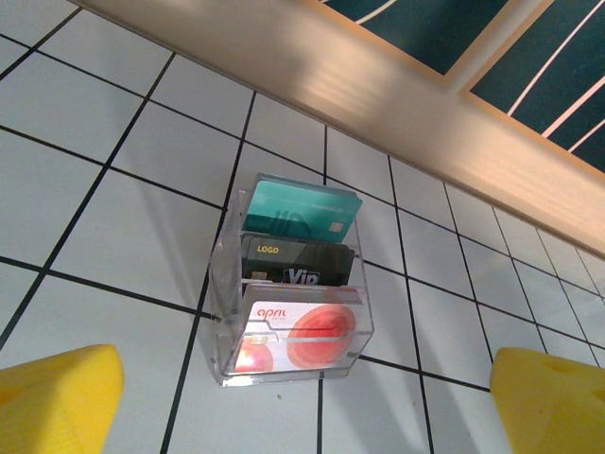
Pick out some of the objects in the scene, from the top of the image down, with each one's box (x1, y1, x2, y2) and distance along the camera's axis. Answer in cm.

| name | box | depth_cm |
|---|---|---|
| teal card | [243, 174, 362, 243] | 26.8 |
| clear acrylic card holder | [206, 190, 373, 386] | 23.2 |
| black vip card | [242, 234, 354, 287] | 25.2 |

